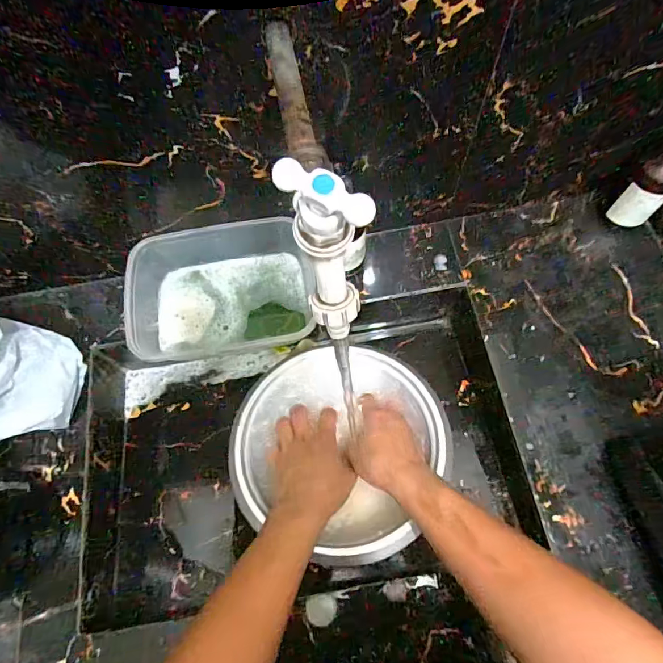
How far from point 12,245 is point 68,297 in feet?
0.309

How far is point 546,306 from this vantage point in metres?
0.579

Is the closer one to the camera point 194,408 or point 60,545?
point 60,545

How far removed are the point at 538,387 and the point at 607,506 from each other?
0.150 metres

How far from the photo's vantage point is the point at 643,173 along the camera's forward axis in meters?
0.544

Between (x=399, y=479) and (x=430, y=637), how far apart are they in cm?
18.9

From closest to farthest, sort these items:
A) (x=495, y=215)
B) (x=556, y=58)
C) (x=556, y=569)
(x=556, y=569) → (x=556, y=58) → (x=495, y=215)

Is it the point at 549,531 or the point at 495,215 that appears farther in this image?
the point at 495,215

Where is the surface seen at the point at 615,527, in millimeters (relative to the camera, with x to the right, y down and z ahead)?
(320, 221, 481)

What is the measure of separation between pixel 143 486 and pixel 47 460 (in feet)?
0.442

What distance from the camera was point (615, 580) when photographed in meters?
0.461

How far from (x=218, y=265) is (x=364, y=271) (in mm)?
210

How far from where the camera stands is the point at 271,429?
53.2cm

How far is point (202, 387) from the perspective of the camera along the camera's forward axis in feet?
2.263

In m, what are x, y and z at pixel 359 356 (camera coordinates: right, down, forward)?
(0.036, 0.032, 0.556)

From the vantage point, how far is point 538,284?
59.0cm

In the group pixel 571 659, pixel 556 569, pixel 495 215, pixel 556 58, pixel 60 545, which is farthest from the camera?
pixel 495 215

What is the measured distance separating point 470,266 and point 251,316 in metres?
0.315

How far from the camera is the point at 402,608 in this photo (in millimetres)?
471

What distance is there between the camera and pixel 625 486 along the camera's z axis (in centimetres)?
49.3

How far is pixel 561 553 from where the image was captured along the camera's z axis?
476mm

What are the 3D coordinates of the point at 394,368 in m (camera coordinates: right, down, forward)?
(0.081, 0.047, 0.546)

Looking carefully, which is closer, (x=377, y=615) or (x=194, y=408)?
(x=377, y=615)
